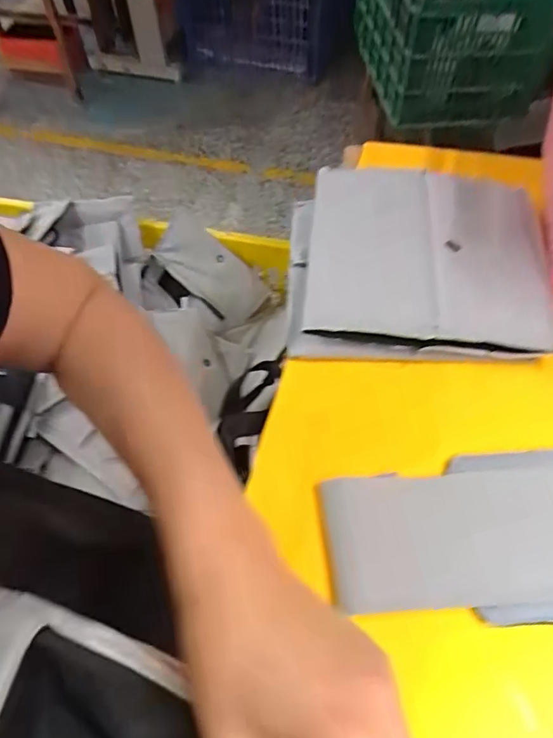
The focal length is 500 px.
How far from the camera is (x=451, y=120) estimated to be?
137.1cm

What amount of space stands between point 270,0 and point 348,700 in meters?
2.04

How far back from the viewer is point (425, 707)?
335 millimetres

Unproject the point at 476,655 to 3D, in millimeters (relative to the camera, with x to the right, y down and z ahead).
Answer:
(139, 200, 336)

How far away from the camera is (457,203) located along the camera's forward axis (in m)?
0.51

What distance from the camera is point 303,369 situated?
1.521 feet

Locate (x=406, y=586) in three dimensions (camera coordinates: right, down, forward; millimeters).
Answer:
(92, 154, 345)

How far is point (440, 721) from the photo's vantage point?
33.3cm

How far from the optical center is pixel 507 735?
324mm

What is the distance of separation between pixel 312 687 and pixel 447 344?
325mm

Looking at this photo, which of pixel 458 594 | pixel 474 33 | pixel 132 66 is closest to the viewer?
pixel 458 594

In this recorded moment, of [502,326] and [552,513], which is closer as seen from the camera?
[552,513]

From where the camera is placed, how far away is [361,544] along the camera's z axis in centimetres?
36.1

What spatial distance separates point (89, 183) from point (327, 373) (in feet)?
5.24

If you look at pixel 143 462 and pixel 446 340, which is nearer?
pixel 143 462

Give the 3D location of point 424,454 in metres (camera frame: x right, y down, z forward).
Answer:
(0.145, 0.083, 0.483)

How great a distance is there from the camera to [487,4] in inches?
44.51

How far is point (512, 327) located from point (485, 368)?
1.73 inches

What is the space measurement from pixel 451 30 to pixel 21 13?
143.9 centimetres

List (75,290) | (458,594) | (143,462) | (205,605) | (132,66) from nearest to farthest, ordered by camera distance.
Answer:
(205,605)
(143,462)
(75,290)
(458,594)
(132,66)

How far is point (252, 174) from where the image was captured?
5.512ft

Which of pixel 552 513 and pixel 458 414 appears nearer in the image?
pixel 552 513

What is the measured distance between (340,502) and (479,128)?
1348 mm
